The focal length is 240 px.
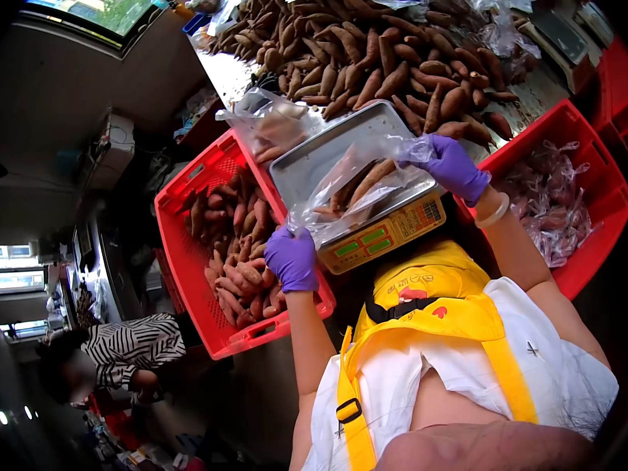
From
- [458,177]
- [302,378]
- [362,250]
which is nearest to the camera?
[458,177]

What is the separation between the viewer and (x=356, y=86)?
23.76 inches

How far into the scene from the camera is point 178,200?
0.815 meters

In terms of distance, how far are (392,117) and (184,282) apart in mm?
799

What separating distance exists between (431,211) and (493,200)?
0.261 metres

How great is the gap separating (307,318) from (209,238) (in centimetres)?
64.5

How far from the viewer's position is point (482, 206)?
11.02 inches

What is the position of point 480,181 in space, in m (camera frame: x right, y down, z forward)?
(0.223, -0.073, 0.261)

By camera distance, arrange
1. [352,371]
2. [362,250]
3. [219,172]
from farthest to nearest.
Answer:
[219,172]
[362,250]
[352,371]

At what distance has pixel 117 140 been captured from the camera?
120.8 centimetres

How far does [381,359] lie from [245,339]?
0.497 meters

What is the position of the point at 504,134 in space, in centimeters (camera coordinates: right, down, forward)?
(54.6, -28.9, 48.6)

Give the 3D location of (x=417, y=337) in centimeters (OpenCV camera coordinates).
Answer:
(11.7, 11.5, 23.6)

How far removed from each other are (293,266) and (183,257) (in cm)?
59.4

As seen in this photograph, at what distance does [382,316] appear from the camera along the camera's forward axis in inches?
14.92

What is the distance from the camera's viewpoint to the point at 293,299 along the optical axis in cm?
38.5

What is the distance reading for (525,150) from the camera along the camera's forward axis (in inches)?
20.64

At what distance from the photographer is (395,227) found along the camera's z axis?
1.793ft

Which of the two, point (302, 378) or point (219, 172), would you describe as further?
point (219, 172)

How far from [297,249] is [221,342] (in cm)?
54.6

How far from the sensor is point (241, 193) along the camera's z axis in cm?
85.2

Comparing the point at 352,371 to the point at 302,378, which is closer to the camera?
the point at 352,371

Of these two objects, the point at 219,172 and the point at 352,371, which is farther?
the point at 219,172
